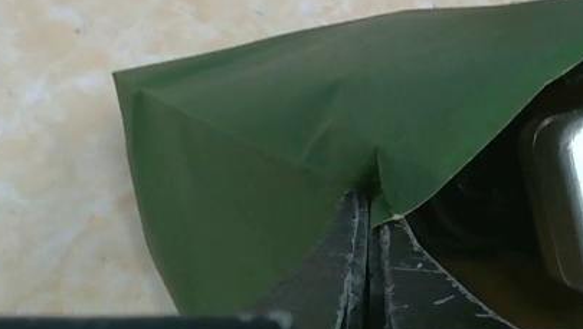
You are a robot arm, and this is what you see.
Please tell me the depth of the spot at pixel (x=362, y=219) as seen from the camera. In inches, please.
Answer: Maybe 5.0 in.
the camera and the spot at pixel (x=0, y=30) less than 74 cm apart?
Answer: Yes
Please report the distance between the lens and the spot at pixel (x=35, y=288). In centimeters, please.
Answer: It's roughly 35.7 cm from the lens.
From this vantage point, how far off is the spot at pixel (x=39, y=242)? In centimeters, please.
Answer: 36.8 cm.
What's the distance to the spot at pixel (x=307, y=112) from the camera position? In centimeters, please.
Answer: That's 17.5 cm.
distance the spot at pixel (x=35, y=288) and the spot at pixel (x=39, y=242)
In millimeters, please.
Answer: roughly 26 mm
